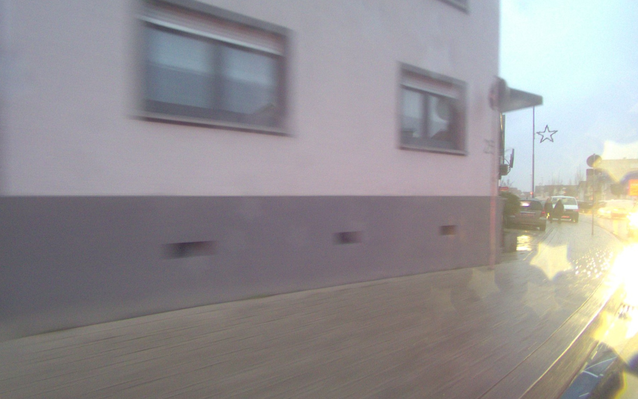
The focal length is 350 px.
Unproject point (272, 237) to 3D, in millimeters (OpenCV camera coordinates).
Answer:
(-614, 484, 4644)

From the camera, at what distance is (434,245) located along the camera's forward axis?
640cm

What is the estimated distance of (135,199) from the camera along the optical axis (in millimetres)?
3762

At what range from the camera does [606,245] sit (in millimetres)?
12005

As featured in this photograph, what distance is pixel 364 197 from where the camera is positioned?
550cm

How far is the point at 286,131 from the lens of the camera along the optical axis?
15.6 ft

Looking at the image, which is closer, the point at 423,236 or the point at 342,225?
the point at 342,225

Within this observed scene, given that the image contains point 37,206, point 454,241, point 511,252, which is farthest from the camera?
point 511,252

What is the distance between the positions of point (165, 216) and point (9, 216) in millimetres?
1352

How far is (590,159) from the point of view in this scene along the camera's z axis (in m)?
17.0

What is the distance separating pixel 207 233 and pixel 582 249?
1142 cm

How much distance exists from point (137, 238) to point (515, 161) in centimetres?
2334

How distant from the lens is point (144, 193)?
3863mm

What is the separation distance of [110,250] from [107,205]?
1.50 feet

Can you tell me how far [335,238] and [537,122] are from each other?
26.3 metres

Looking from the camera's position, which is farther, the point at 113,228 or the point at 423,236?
the point at 423,236

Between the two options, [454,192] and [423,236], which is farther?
[454,192]

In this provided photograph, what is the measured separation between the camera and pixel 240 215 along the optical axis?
4.39 m

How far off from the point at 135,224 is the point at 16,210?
1004 mm

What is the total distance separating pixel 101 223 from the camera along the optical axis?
11.7ft

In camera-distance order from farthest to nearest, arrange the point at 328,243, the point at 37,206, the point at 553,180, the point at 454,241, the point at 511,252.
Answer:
the point at 553,180, the point at 511,252, the point at 454,241, the point at 328,243, the point at 37,206

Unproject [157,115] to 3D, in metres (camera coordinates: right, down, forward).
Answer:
(-1.81, -0.90, 3.87)

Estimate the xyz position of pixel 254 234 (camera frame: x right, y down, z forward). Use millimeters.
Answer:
(-833, 431, 4484)
